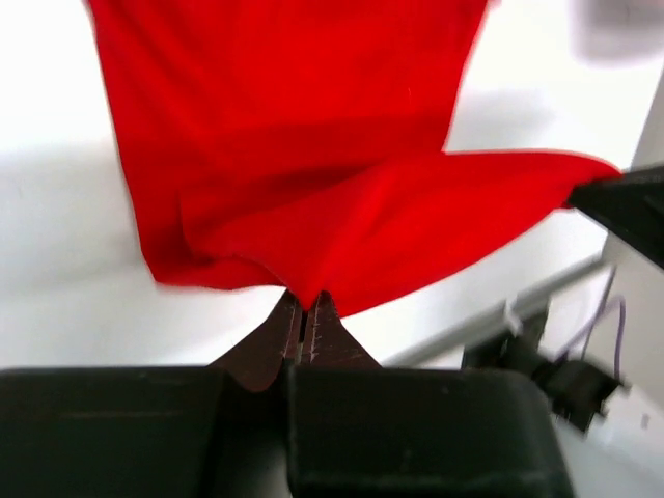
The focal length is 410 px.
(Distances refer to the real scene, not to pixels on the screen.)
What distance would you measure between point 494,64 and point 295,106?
8.15 inches

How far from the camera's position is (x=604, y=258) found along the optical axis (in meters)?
0.697

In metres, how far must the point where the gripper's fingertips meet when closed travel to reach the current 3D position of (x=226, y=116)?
0.153

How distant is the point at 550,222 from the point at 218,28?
480 millimetres

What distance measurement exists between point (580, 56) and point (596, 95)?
72mm

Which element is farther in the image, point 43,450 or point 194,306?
point 194,306

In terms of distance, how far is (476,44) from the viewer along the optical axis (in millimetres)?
341

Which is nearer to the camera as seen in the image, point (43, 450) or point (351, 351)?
point (43, 450)

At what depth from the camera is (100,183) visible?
0.748 ft

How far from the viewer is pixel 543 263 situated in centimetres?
57.2

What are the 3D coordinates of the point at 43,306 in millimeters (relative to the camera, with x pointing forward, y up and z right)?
(237, -32, -166)

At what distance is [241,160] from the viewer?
26.6 cm

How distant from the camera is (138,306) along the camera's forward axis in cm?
26.9

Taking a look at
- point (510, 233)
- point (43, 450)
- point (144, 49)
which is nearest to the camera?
point (43, 450)

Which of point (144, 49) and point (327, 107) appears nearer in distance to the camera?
point (144, 49)

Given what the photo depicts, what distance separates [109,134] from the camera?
0.221 meters

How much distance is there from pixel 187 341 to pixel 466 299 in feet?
1.105

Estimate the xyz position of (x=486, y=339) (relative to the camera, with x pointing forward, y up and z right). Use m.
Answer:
(0.559, -0.120, 0.223)

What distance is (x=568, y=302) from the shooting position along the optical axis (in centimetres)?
67.2

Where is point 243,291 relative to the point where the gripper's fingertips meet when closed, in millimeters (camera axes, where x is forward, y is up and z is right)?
(161, -12, -56)

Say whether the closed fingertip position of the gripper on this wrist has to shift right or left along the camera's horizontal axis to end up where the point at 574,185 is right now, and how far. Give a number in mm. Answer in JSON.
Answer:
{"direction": "right", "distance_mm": 157}

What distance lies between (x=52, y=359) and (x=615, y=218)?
1.163 ft

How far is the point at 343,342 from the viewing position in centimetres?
9.4

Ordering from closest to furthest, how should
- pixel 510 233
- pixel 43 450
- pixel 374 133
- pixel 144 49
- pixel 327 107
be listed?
pixel 43 450 < pixel 144 49 < pixel 510 233 < pixel 327 107 < pixel 374 133

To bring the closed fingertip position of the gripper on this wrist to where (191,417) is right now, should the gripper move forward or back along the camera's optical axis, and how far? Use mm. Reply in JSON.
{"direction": "back", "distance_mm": 115}

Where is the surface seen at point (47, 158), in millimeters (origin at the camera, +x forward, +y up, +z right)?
(210, 49, -144)

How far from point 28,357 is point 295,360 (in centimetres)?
23.8
